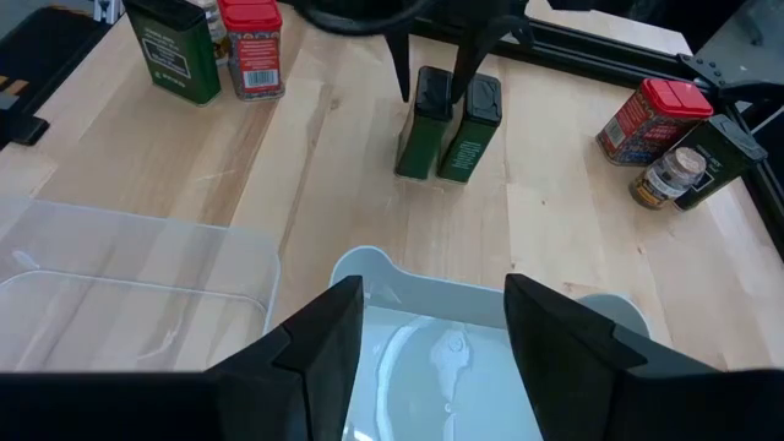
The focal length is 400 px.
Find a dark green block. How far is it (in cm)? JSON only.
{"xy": [429, 120], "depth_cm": 30.8}
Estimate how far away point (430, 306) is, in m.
0.29
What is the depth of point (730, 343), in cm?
34.1
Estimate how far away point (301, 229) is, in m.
0.32
